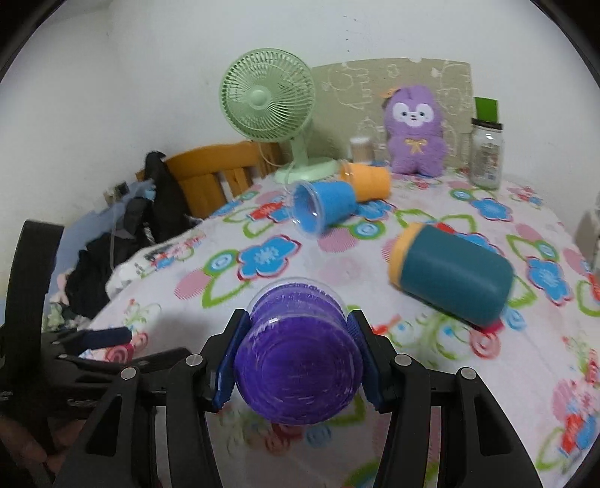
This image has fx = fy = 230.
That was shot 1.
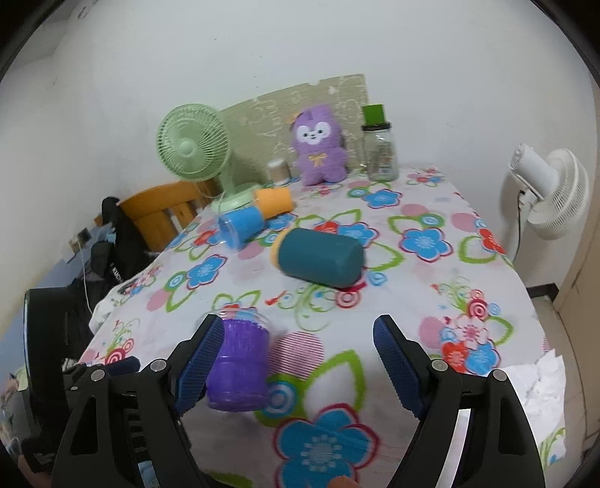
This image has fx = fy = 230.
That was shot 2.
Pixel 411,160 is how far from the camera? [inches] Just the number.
23
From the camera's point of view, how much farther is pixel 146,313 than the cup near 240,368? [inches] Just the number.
7
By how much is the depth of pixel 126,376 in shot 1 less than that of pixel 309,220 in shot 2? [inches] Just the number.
15
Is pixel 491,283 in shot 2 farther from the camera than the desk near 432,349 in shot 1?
Yes
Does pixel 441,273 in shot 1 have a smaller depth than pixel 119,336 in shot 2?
Yes
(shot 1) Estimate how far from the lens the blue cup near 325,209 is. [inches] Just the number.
11
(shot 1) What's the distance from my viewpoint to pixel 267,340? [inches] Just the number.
3
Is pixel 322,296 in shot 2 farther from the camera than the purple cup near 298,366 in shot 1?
Yes
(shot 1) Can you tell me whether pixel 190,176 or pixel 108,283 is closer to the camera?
pixel 108,283
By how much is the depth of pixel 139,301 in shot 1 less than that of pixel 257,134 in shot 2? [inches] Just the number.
14
